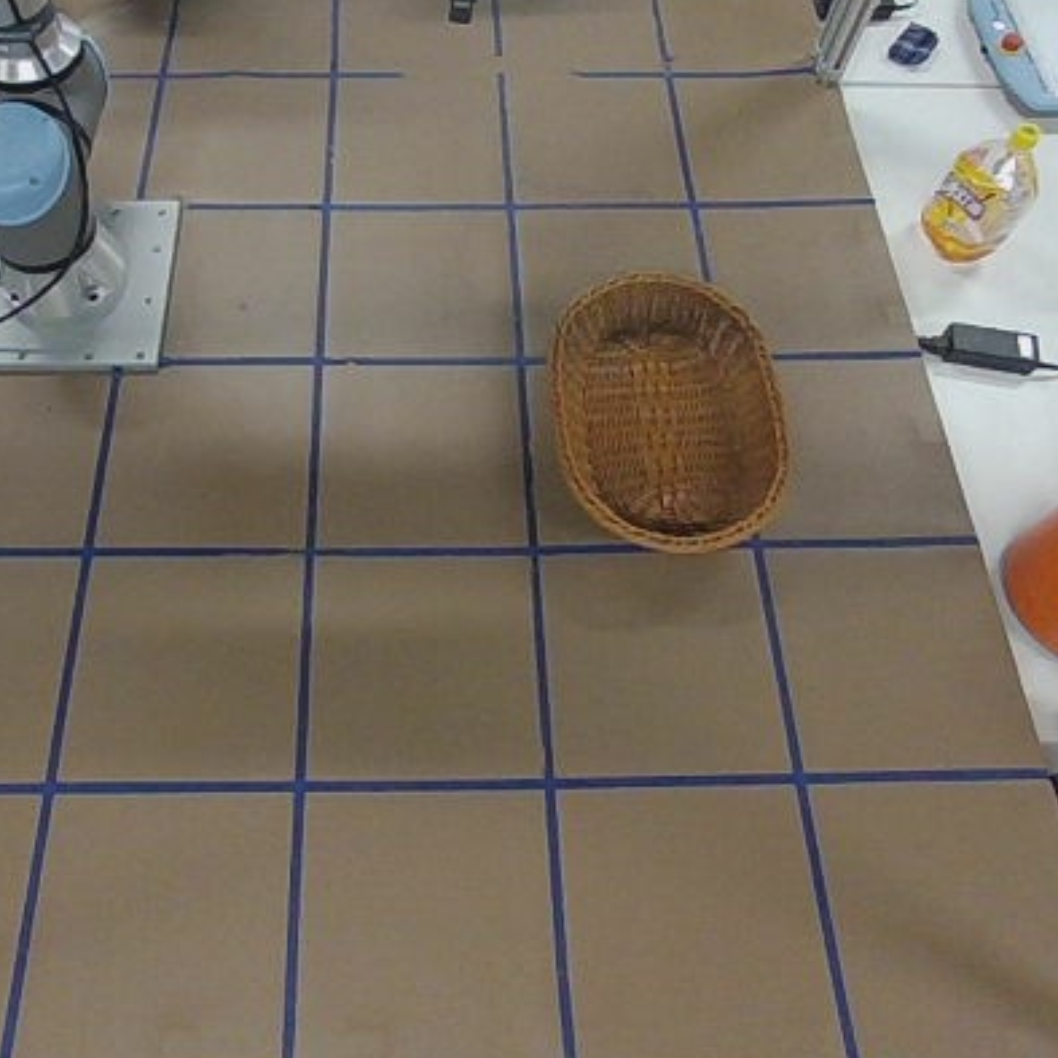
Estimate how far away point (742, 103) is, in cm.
139.1
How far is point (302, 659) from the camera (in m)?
1.00
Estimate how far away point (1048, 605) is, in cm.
102.9
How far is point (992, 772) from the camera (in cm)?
94.7
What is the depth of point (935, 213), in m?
1.32
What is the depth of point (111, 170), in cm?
133.8
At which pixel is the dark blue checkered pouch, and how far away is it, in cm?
(914, 44), 152.4 cm
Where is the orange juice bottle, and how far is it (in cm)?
(984, 189), 125.9 cm
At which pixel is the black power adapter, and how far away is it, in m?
(1008, 350), 1.255 m
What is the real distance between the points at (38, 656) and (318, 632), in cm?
28.5
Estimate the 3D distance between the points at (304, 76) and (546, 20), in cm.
37.7
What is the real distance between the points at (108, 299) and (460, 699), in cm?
63.1
